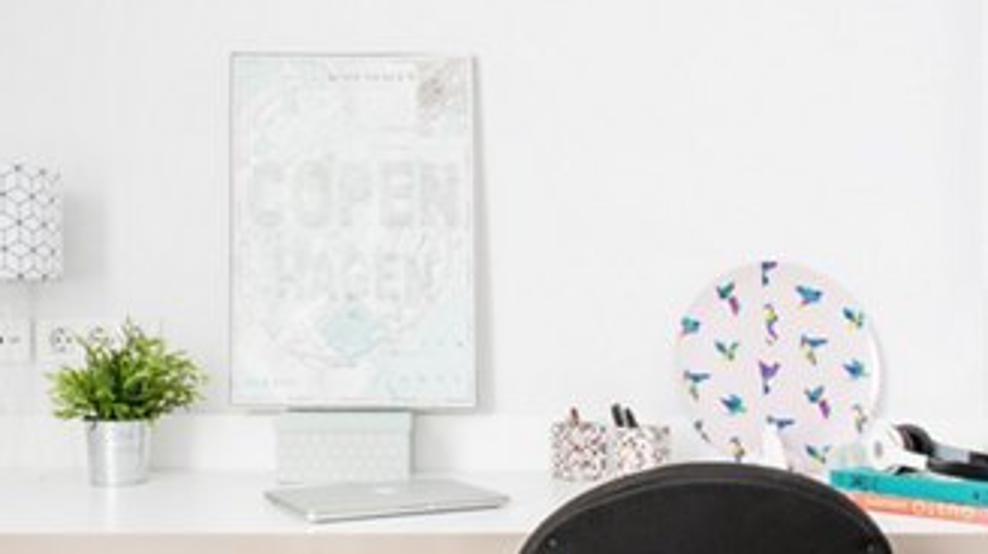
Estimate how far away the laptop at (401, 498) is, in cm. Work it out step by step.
Edge pixels: (275, 506), (499, 492)
Physical size ≈ 32.3 cm
Size in the image = sqrt((499 - 275)^2 + (506 - 492)^2) = 224 px
Focal length ≈ 1060 px
Distance = focal length * physical size / size in the image = 1060 * 32.3 / 224 = 152.8 cm
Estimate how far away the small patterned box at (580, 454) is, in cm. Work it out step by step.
Edge pixels: (581, 419), (581, 483)
Physical size ≈ 10.7 cm
Size in the image = 483 - 419 = 64 px
Distance = focal length * physical size / size in the image = 1060 * 10.7 / 64 = 177.2 cm
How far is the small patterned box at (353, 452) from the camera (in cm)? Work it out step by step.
Edge pixels: (274, 447), (413, 447)
Physical size ≈ 22.9 cm
Size in the image = 413 - 274 = 139 px
Distance = focal length * physical size / size in the image = 1060 * 22.9 / 139 = 174.6 cm
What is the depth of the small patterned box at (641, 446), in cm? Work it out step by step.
Edge pixels: (612, 450), (671, 450)
Physical size ≈ 9.8 cm
Size in the image = 671 - 612 = 59 px
Distance = focal length * physical size / size in the image = 1060 * 9.8 / 59 = 176.1 cm
